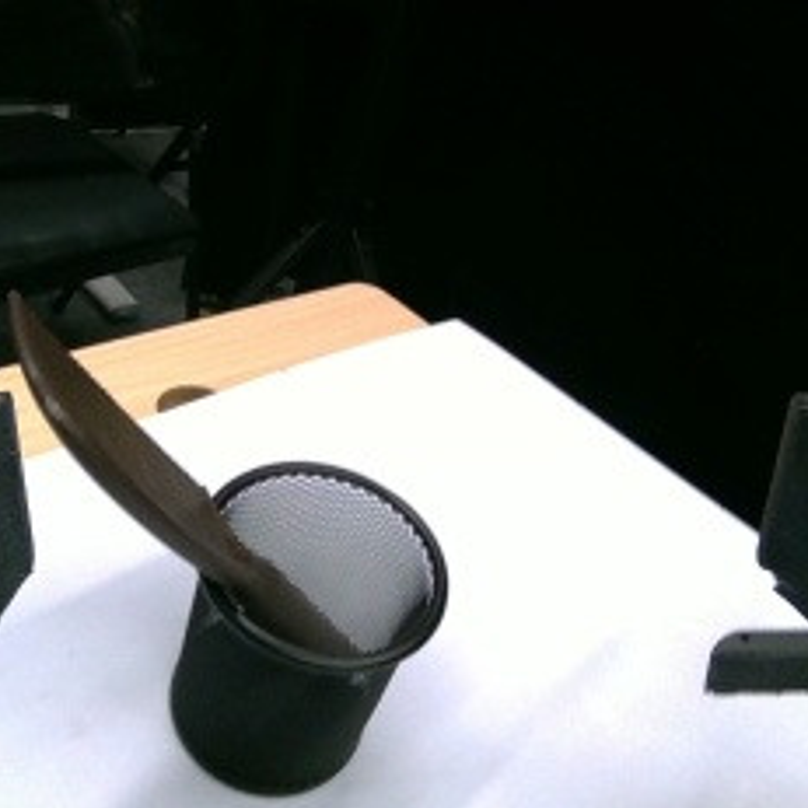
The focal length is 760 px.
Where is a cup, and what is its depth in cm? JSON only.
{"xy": [271, 701], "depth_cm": 25.6}
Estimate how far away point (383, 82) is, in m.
1.309
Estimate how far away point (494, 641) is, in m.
0.383
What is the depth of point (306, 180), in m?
1.481
